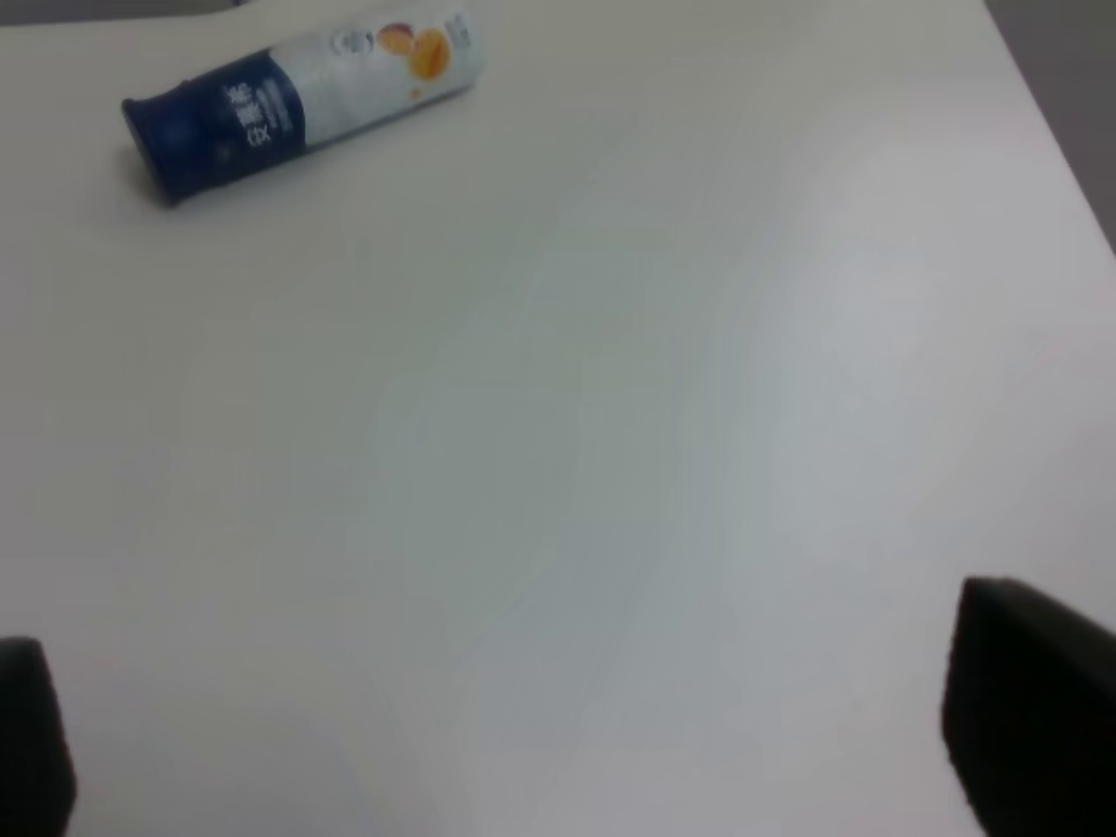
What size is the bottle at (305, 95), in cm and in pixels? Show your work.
Physical size ~ 16.8 cm
Edges: (142, 155), (473, 35)
Size in pixels = sqrt((473 - 142)**2 + (155 - 35)**2) = 352 px
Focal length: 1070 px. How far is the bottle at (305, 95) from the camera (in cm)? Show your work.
Depth = focal length * physical size / size in pixels = 1070 * 16.8 / 352 = 51.1 cm
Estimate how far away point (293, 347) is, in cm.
46.9
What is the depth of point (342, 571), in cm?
40.9
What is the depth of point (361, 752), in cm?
37.2
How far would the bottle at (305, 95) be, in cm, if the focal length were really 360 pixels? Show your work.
Depth = focal length * physical size / size in pixels = 360 * 16.8 / 352 = 17.2 cm
